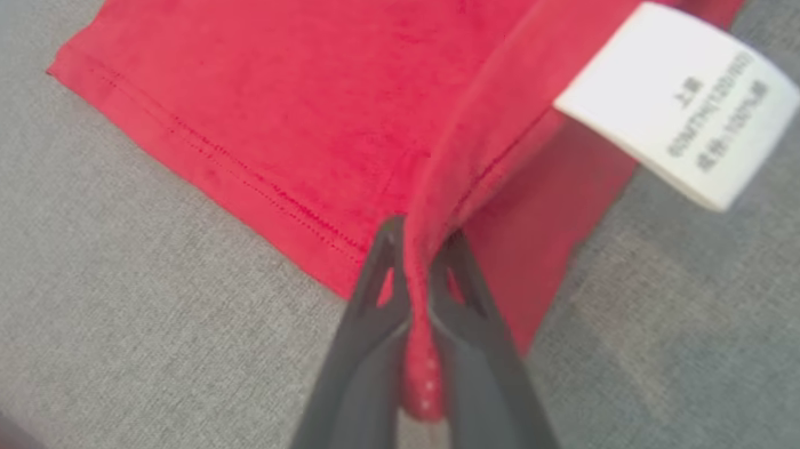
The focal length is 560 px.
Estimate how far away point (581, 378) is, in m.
0.16
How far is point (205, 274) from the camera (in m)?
0.20
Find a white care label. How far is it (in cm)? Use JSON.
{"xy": [681, 103], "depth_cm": 8.9}
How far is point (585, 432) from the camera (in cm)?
15.2
